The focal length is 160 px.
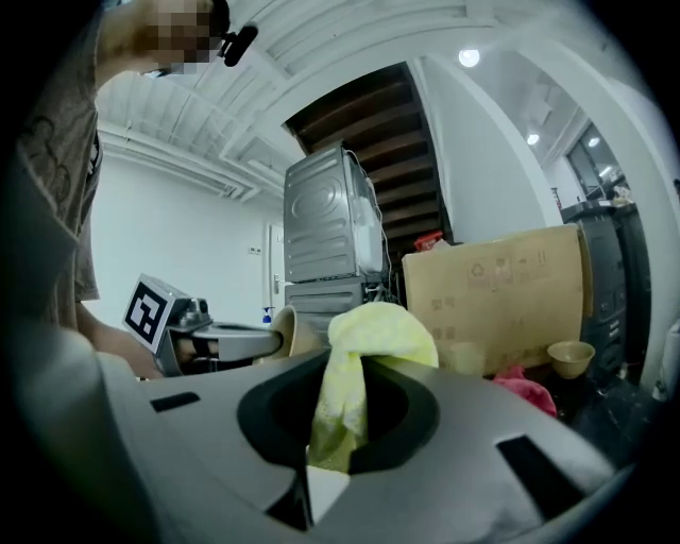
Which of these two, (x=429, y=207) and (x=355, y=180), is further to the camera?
(x=429, y=207)

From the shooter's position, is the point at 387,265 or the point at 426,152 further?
the point at 426,152

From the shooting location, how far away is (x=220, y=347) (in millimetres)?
138

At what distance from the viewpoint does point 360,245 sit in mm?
756

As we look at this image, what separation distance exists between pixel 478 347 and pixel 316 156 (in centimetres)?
117.8

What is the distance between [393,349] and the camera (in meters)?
0.092

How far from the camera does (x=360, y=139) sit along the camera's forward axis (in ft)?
4.271

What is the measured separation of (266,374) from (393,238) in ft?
7.137

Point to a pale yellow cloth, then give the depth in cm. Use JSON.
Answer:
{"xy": [361, 345], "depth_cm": 8.8}

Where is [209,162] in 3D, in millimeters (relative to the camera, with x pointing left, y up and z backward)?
(1469, 1203, -1280)

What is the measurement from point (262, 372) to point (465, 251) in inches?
16.46

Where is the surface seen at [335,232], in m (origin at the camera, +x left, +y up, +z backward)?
(0.032, 0.186, -0.777)

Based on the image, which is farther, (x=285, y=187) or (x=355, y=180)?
(x=285, y=187)

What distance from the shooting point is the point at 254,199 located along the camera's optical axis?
231.9 cm

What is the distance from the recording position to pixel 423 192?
151.1 cm

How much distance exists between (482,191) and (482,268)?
0.910 metres

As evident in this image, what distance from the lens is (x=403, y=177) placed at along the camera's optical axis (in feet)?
4.860

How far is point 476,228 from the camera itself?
104.2 cm
